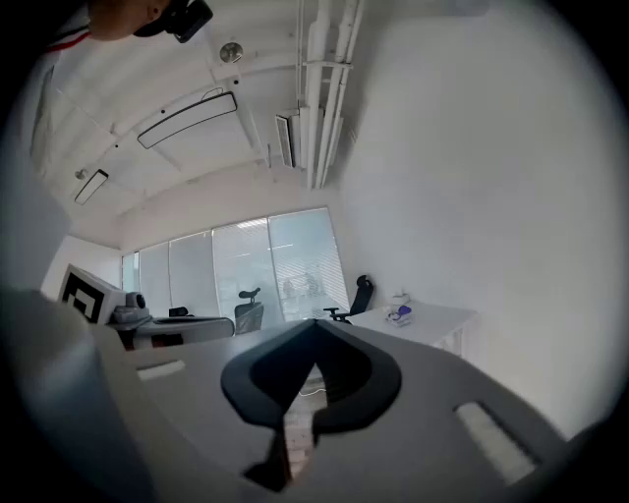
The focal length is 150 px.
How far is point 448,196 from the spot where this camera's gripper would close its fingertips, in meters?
0.97

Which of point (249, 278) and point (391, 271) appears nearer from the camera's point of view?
point (391, 271)

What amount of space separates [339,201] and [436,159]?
1.89 m

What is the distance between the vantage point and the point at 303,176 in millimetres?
2526

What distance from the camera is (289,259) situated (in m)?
2.22

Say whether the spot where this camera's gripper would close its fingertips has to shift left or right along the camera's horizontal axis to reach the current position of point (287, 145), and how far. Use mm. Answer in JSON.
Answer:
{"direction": "left", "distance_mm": 379}

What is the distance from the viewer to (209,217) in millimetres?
2217

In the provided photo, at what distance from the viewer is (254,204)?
2333 mm

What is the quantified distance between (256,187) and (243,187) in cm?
24.1

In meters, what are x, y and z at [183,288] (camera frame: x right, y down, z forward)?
(-2.279, 0.670, 1.965)

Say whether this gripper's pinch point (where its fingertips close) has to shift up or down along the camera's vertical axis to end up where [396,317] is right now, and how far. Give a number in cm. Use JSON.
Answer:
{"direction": "down", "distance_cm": 38.3}

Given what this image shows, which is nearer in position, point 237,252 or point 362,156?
point 362,156

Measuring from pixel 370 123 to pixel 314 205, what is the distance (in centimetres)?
148.7

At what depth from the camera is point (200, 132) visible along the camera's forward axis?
1512 mm

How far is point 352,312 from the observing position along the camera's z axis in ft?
6.27

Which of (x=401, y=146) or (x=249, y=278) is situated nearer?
(x=401, y=146)

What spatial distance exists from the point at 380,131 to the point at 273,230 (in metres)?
1.92

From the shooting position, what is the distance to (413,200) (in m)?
0.94

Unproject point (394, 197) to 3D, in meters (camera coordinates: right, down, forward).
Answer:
(0.645, -0.429, 1.137)

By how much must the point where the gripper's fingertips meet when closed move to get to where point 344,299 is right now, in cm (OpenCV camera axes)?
(41.1, 71.5, 207.3)

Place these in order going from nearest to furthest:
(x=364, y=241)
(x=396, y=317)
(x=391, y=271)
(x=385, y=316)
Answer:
(x=396, y=317) < (x=385, y=316) < (x=391, y=271) < (x=364, y=241)

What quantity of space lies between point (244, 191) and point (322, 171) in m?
1.41

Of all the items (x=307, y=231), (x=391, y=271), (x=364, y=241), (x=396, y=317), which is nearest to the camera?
(x=396, y=317)

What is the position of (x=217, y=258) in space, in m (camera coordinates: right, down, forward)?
(-1.616, 0.162, 2.131)

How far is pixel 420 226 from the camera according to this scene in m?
0.92

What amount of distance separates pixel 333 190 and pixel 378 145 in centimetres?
141.7

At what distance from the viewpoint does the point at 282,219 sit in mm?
2341
